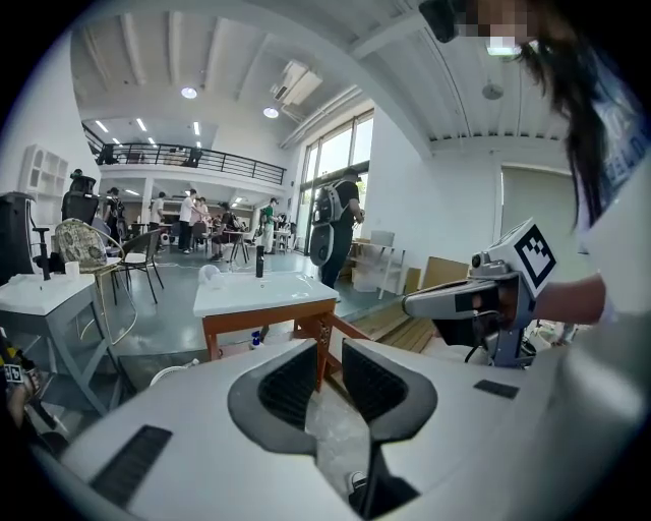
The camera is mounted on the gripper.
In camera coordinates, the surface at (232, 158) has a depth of 462.0 centimeters.
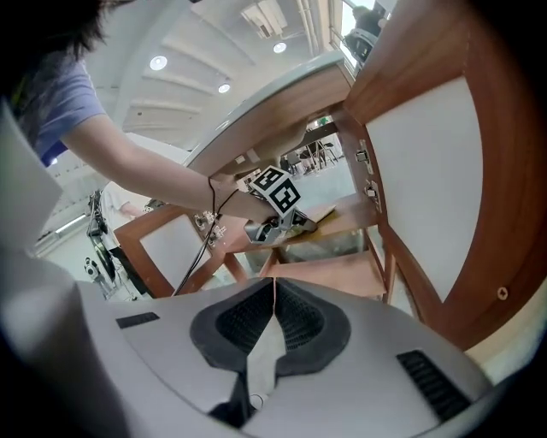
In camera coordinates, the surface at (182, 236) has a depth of 37.4 centimeters.
